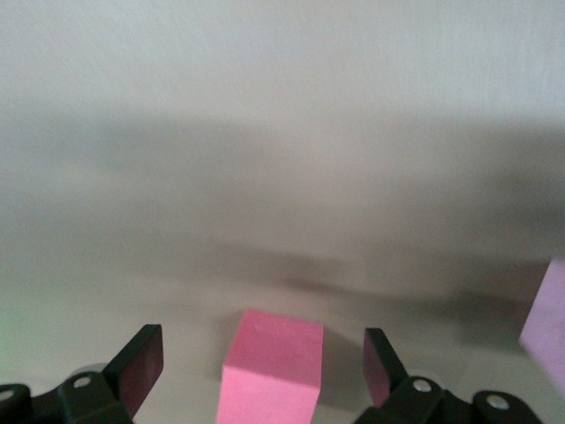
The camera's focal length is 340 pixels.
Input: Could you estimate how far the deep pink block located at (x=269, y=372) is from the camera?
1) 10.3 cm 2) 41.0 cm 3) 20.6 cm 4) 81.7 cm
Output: 3
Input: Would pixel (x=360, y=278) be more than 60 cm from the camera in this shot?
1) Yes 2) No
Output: 2
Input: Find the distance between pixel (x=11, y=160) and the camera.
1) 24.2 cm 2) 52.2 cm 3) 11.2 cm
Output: 1
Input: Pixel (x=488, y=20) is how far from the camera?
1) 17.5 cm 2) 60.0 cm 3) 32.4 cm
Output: 1
